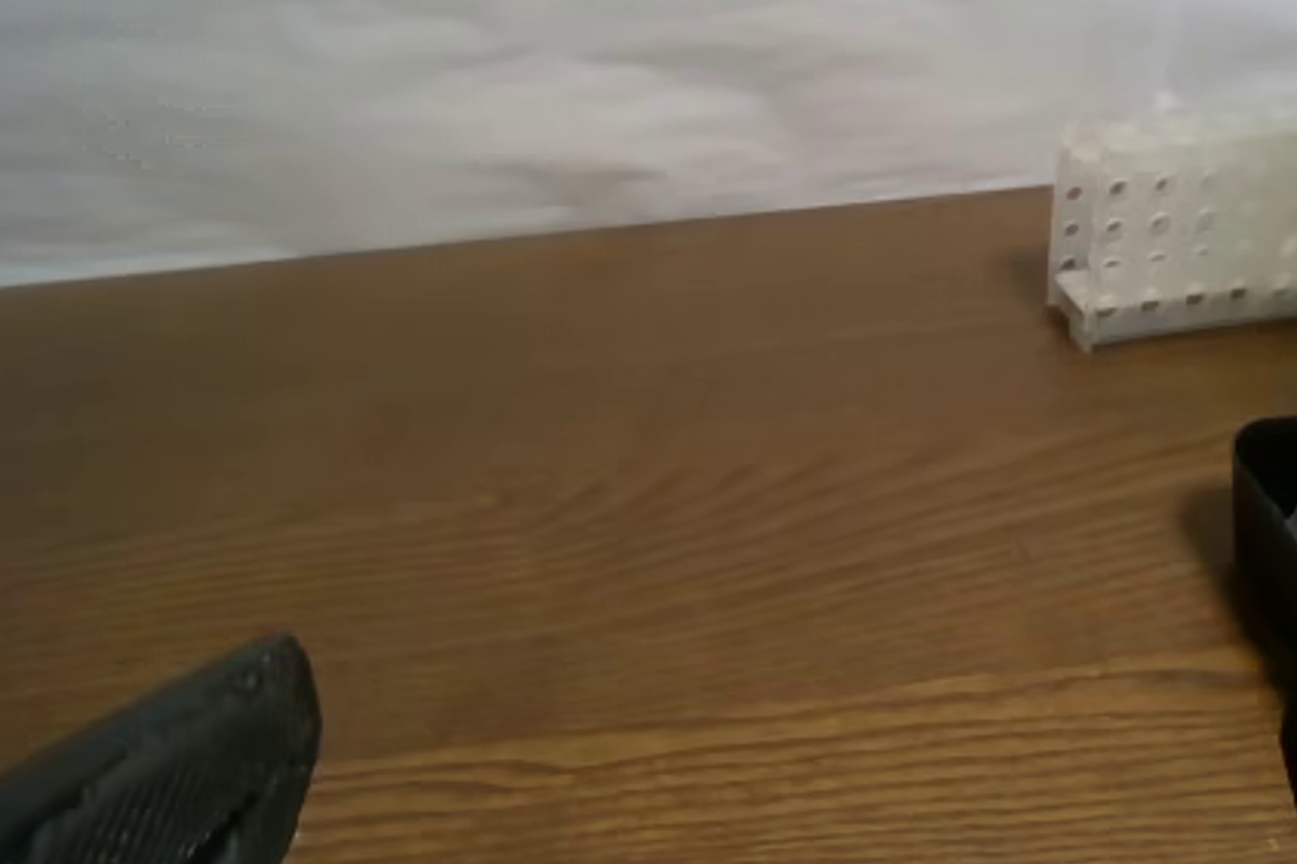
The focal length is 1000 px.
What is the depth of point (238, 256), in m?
0.61
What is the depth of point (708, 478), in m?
0.41
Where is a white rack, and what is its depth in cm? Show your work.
Position in the image: (1233, 216)
Edge pixels: (1243, 115), (1265, 317)
Size in the image = √((1265 − 1243)² + (317 − 115)²) = 203 px
True size ≈ 9.8 cm
Depth = focal length × true size ÷ size in the image = 1000 × 9.8 ÷ 203 = 48.3 cm
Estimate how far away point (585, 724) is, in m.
0.30
